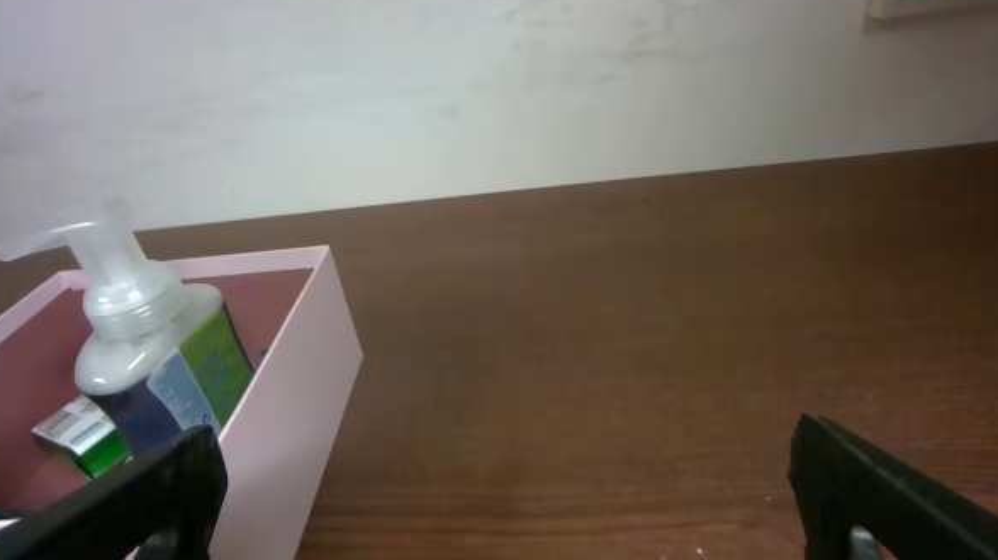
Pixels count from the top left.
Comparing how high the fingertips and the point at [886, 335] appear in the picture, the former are lower.
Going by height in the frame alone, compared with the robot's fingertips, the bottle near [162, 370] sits higher.
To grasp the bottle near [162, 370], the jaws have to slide left.
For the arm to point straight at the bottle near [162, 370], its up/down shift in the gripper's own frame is 0.086 metres down.
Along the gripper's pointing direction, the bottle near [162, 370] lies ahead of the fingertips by 0.137 metres.
